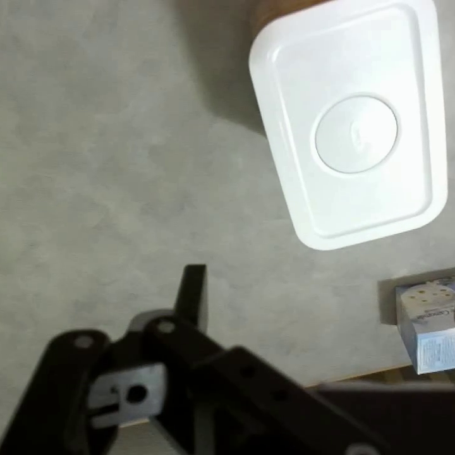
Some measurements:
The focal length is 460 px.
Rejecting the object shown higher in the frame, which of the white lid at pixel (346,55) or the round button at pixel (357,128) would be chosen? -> The round button
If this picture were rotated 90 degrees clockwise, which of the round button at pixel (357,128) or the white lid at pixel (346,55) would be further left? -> The round button
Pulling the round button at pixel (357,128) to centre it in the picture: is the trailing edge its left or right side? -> Right
